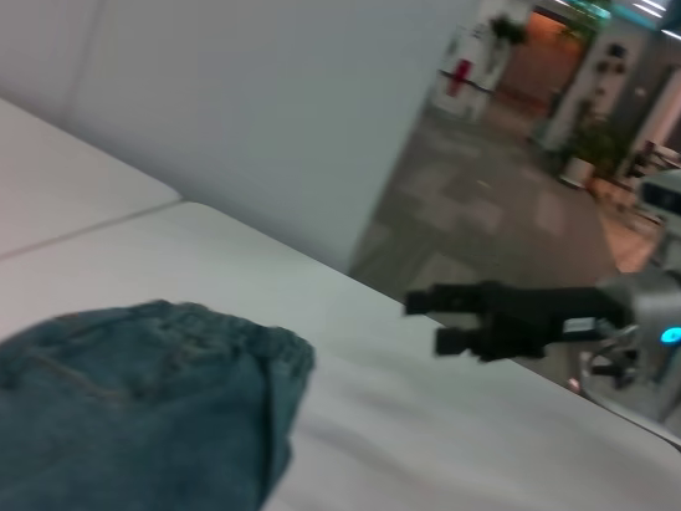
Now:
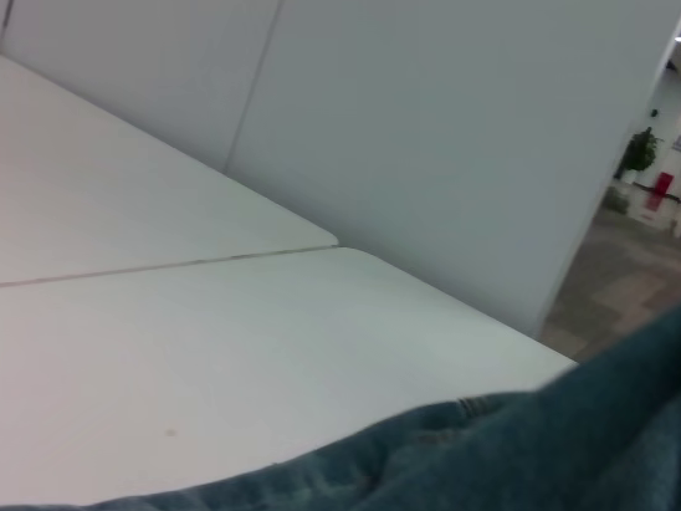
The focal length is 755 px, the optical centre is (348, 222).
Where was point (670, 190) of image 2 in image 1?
[468, 76]
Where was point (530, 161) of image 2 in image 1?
[343, 128]
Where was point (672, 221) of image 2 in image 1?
[469, 107]
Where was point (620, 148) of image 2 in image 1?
[413, 121]
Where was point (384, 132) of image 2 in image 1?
[218, 97]
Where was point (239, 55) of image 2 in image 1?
[72, 14]
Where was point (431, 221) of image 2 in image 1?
[263, 176]
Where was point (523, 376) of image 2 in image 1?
[340, 310]
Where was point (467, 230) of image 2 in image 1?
[293, 184]
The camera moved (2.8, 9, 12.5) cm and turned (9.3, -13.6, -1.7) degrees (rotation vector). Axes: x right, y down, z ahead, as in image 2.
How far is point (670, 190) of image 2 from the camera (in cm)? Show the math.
Same point in image 1: (468, 76)
Lens distortion: small
Corrected for the turn = (468, 76) rotated by (-9.3, 13.6, 1.7) degrees = (662, 202)
Shift in y = 202 − 190 = 12 px
Pixels from centre = 202 − 222 = -20 px
Depth = (focal length × move down − pixels from centre × move ahead) ÷ shift = (755 × 9 − (-20) × 12.5) ÷ 12 = (6795 − (-250)) ÷ 12 = 7045 ÷ 12 = 587.1 cm
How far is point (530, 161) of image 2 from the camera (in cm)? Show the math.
Same point in image 1: (343, 128)
Lens distortion: small
Corrected for the turn = (343, 128) rotated by (-9.3, 13.6, 1.7) degrees = (526, 253)
Shift in y = 253 − 161 = 92 px
Pixels from centre = 253 − 222 = 31 px
Depth = (focal length × move down − pixels from centre × move ahead) ÷ shift = (755 × 9 − 31 × 12.5) ÷ 92 = (6795 − 387.5) ÷ 92 = 6407.5 ÷ 92 = 69.6 cm
